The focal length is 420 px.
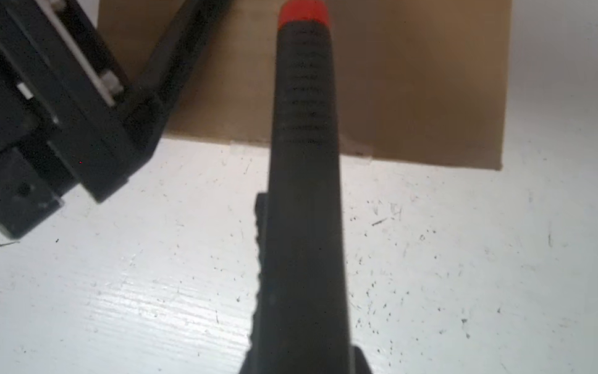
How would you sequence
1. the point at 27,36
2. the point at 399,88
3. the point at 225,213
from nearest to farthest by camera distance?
the point at 27,36
the point at 399,88
the point at 225,213

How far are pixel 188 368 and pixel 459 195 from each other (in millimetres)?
218

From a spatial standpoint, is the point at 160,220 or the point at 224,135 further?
the point at 160,220

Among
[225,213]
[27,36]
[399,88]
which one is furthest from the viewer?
[225,213]

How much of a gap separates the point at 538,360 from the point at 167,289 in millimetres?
262

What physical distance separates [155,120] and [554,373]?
32.2cm

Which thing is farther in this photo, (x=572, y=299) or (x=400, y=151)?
(x=572, y=299)

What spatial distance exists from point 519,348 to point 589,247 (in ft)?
0.27

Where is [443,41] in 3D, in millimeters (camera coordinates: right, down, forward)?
(46, -44, 128)

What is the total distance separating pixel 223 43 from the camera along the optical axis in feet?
0.42

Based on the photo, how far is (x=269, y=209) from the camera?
0.223ft

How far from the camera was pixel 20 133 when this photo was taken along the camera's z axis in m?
0.10

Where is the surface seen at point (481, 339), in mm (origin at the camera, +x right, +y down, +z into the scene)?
(127, 97, 303)

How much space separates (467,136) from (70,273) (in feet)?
0.91

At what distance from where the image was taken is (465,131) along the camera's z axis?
13.0 centimetres

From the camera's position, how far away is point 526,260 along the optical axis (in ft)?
0.98

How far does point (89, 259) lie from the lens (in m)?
0.30

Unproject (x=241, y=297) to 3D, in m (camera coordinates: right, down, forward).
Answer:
(-0.039, 0.069, 0.300)

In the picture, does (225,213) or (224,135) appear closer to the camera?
(224,135)

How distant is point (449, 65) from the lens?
12.9 centimetres

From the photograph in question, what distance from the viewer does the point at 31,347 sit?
0.993 feet

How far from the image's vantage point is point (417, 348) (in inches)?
11.94

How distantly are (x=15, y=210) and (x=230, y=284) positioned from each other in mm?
210
